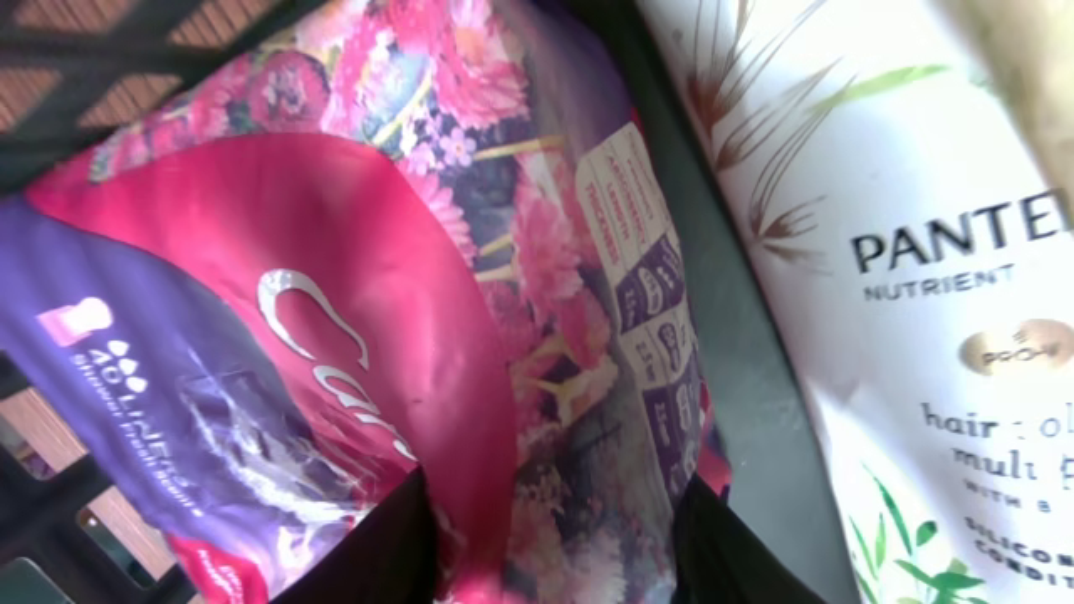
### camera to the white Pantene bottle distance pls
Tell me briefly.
The white Pantene bottle appears at a camera distance of 0.077 m.

